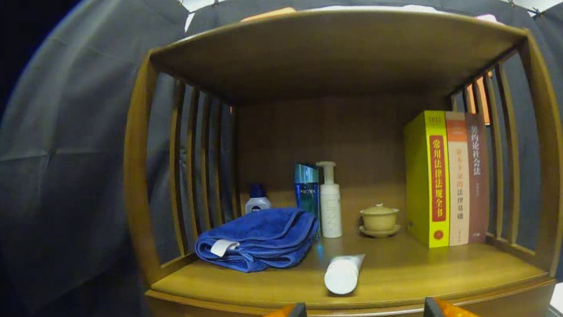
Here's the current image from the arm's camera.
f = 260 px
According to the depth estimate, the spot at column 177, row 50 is 15.1 inches from the camera.
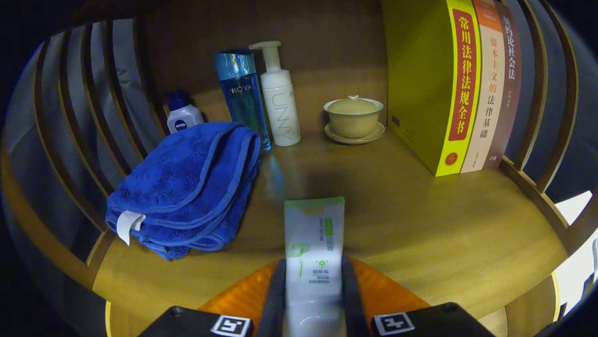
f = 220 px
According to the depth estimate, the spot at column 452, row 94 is 6.8 inches from the camera.
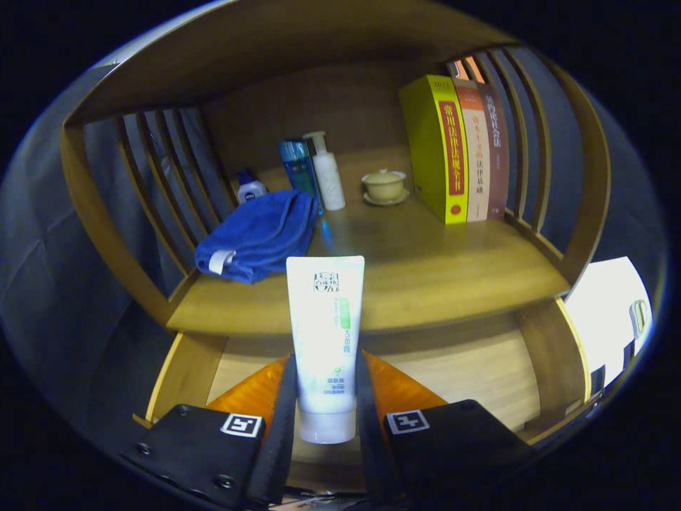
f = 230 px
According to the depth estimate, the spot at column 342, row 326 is 4.6 inches from the camera.
